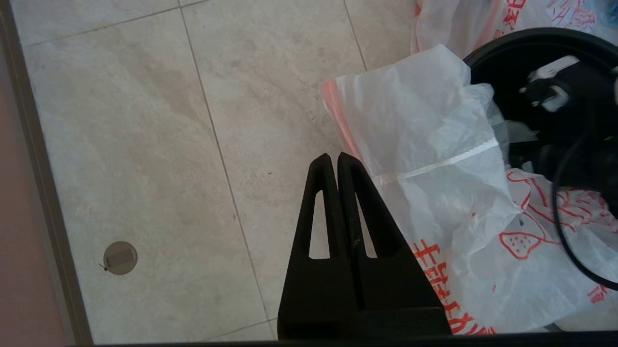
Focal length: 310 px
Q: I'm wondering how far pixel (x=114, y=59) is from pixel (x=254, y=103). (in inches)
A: 10.6in
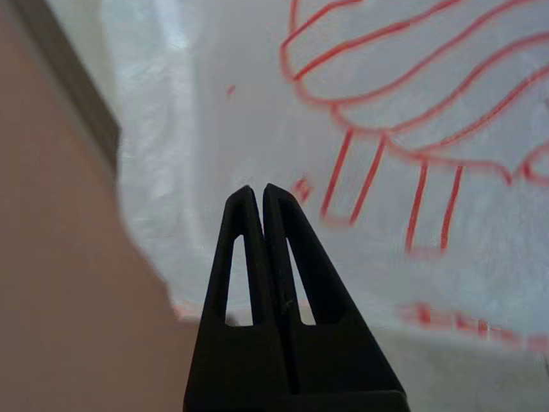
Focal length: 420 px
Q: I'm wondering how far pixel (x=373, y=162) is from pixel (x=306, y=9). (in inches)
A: 4.5in
